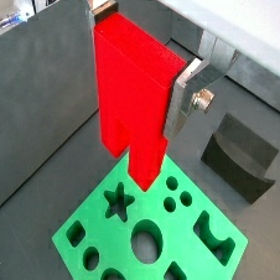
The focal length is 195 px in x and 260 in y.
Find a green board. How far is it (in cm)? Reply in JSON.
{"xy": [93, 238], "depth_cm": 31.5}
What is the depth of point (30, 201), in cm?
39.3
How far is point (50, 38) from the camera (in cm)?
41.8
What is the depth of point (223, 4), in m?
0.065
